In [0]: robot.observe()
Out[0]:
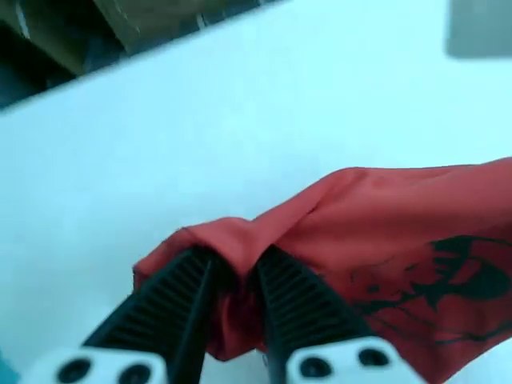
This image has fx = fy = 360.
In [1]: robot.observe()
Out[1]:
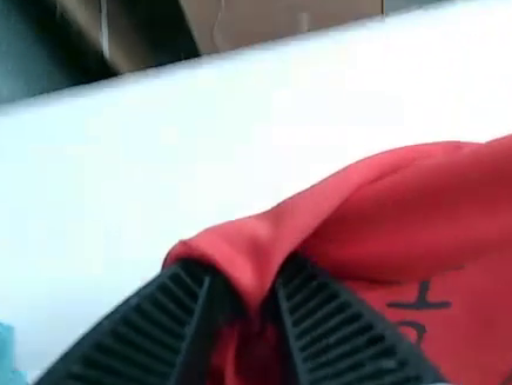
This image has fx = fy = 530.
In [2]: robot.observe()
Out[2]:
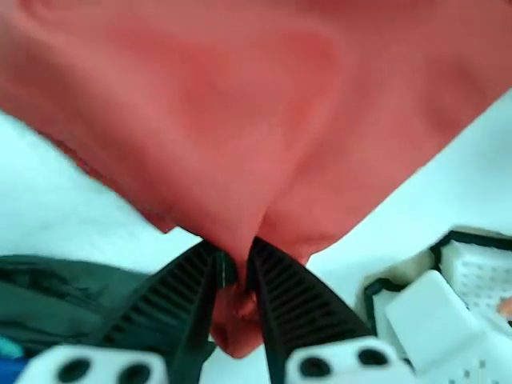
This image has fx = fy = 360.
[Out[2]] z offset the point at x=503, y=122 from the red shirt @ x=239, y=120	0.028m
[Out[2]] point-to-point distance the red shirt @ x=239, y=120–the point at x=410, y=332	0.162m
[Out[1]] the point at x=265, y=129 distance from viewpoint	0.445m
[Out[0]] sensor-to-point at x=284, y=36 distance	0.403m
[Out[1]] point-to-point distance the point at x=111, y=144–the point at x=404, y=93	0.256m
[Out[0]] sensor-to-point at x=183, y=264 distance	0.111m
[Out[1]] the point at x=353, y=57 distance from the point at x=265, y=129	0.107m
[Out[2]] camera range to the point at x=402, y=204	0.216m
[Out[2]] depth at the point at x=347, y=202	0.195m
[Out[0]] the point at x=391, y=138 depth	0.358m
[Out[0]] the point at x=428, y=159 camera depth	0.348m
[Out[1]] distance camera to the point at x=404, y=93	0.434m
